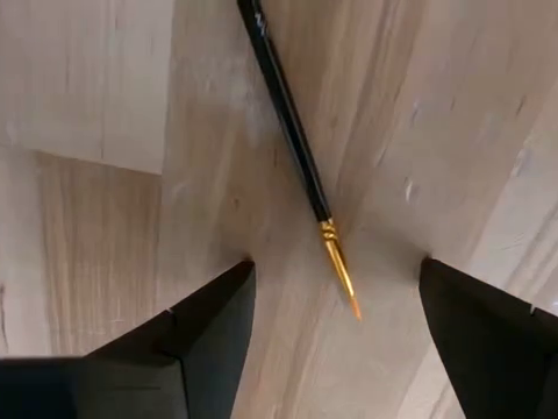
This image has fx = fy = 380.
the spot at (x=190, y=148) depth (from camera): 9.4 cm.
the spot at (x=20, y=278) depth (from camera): 11.2 cm.
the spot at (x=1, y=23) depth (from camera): 8.5 cm.
